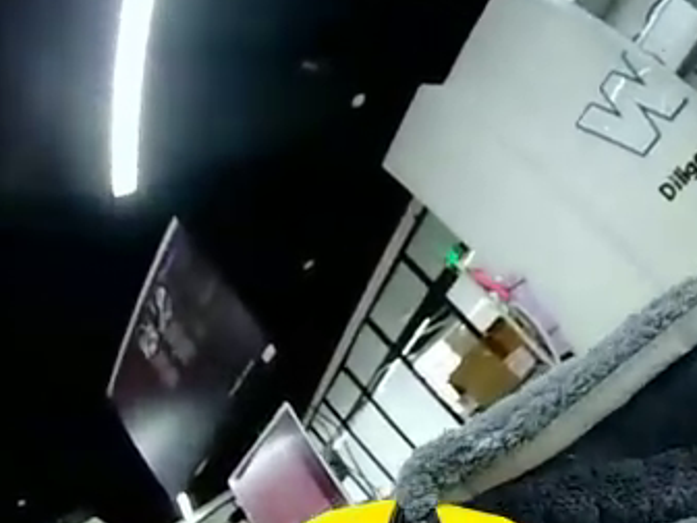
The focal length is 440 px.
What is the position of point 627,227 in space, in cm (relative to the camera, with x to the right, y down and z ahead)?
(158.6, -23.4, 218.0)

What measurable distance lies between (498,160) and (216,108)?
5.432 ft

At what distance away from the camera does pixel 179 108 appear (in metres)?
1.977

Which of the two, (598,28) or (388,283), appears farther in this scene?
(388,283)

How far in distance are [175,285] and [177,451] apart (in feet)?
1.206

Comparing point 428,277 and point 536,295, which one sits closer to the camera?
point 536,295

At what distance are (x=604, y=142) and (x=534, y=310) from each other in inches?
43.35

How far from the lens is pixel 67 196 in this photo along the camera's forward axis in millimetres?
1892

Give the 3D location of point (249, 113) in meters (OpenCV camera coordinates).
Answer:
(-0.543, -0.803, 2.263)

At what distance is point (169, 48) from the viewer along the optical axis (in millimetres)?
1709

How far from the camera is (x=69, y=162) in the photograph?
1.788m

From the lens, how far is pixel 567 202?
230.6 centimetres

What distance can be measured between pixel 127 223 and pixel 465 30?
2403 millimetres

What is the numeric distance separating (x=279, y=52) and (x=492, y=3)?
4.670 ft

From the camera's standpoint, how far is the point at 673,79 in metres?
1.353

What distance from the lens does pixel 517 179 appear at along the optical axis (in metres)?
2.494

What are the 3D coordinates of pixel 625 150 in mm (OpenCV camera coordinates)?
(1524, -670, 2086)

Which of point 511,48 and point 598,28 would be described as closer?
point 598,28

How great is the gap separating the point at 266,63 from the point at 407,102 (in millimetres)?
1162

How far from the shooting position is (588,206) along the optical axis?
7.414 feet

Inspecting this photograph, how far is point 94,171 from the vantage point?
1923 mm

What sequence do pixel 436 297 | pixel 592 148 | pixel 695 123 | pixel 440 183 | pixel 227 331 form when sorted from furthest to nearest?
pixel 436 297 > pixel 440 183 > pixel 592 148 > pixel 695 123 > pixel 227 331

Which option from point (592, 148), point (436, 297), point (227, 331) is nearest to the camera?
point (227, 331)
